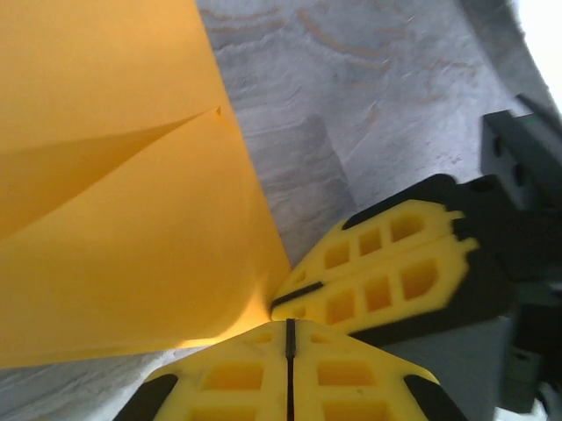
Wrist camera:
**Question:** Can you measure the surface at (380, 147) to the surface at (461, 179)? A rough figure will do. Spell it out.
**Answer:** nine centimetres

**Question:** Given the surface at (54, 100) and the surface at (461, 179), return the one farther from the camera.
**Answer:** the surface at (461, 179)

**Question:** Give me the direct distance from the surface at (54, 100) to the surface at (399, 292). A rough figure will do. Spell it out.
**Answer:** nine centimetres

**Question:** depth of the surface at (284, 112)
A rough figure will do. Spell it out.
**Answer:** eleven centimetres

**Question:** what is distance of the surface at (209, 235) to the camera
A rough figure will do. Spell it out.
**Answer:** ten centimetres

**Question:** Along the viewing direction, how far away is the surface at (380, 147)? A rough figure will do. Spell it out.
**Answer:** fifteen centimetres

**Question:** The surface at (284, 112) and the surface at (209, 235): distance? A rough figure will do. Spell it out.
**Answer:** four centimetres

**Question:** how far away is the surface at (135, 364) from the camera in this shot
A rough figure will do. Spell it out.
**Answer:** nine centimetres

